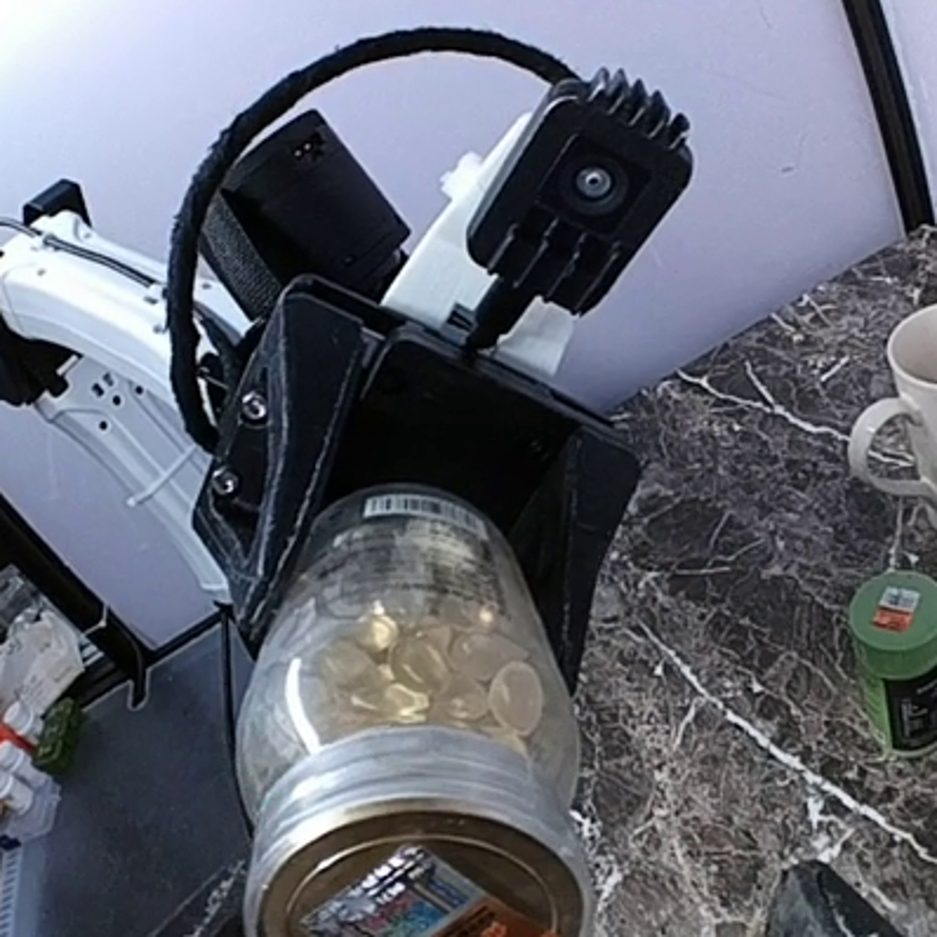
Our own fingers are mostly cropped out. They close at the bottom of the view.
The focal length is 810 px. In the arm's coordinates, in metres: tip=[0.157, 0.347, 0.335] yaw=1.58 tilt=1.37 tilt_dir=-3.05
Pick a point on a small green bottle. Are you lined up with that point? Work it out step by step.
Small green bottle: pixel (900, 610)
Where the gripper would land if lowered vertically: (521, 909)
Offset right in the picture: about 0.102 m
Offset up in the picture: about 0.204 m
Picture right, in the arm's axes = (cos(yaw), sin(yaw)) = (cos(1.58), sin(1.58)) = (-0.009, 1.000)
Picture up, in the arm's axes = (-sin(yaw), cos(yaw)) = (-1.000, -0.009)
Move = offset right * picture right + offset up * picture up = 0.102 * (-0.009, 1.000) + 0.204 * (-1.000, -0.009) = (-0.205, 0.100) m
New position = tip + move = (0.157, 0.347) + (-0.205, 0.100) = (-0.048, 0.447) m
Distance to move = sqrt((-0.205)^2 + 0.100^2) = 0.228 m
Lined up (within 0.02 m)? 0.228 >= 0.02, so no
